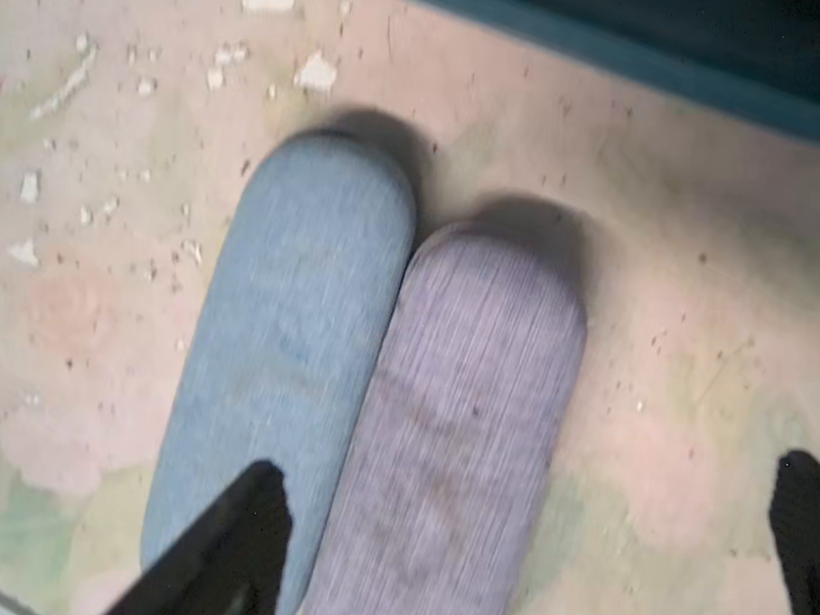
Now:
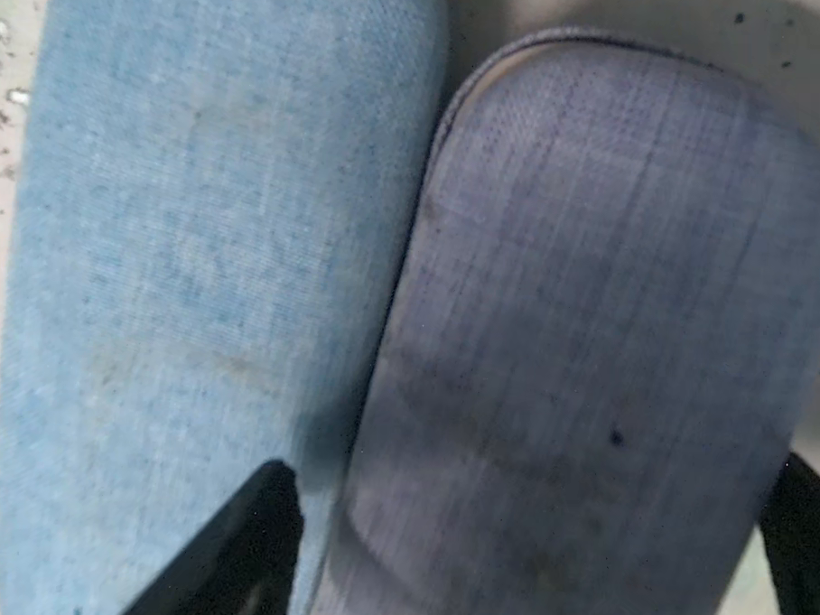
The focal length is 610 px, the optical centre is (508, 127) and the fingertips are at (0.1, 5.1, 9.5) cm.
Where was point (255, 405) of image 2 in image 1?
[307, 405]
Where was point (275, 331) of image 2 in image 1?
[322, 365]
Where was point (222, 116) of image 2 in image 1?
[310, 259]
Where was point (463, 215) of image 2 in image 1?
[413, 306]
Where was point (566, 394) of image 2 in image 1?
[454, 390]
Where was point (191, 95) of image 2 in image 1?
[298, 249]
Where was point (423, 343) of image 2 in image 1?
[392, 368]
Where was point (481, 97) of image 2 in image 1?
[426, 254]
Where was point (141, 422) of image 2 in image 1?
[249, 414]
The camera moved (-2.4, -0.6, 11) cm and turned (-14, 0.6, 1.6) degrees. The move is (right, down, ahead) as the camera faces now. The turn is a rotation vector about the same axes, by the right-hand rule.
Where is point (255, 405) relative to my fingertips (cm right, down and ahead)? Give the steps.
Match in image 1: (307, 405)
Lens distortion: small, but non-square pixels can throw off triangulation
Estimated depth ≈ 9.7 cm
Right of the camera ≈ -4.0 cm
Down from the camera ≈ 4.1 cm
Offset = (right, down, depth) − fingertips = (-4.0, 4.1, 9.7) − (0.1, 5.1, 9.5) = (-4.1, -1.0, 0.2) cm
Would the fingertips close on that exact spot? maybe
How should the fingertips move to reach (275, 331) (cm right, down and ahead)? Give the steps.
Match in image 1: (322, 365)
Lens distortion: small, but non-square pixels can throw off triangulation
Estimated depth ≈ 9.4 cm
Right of the camera ≈ -3.6 cm
Down from the camera ≈ 3.0 cm
Offset = (right, down, depth) − fingertips = (-3.6, 3.0, 9.4) − (0.1, 5.1, 9.5) = (-3.7, -2.1, -0.1) cm
Would the fingertips close on that exact spot? no
